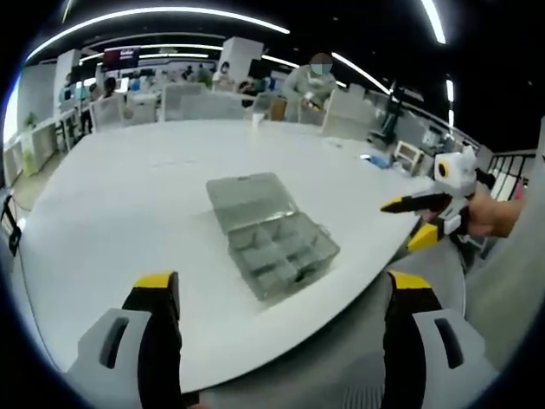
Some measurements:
**How far away from the viewer does the chair seat at pixel 341,341 sit in cm? Just the number.**
20.7

**How far away from the viewer does the white bench at pixel 125,195 sit in cm? Just the number.**
35.6

**How far away from the viewer does the small white cup at pixel 257,120 sit in cm? Just the number.**
102.9

**How far away from the viewer does pixel 193,164 sit in cm? Just the number.**
54.3

**How far away from the viewer does pixel 241,60 sit in cm? Just the number.**
344.4

**How far away from the viewer does pixel 225,47 sit in cm? Just the number.**
320.0

**How far off is pixel 294,128 from whoever took this picture in cm? Just the number.**
126.4

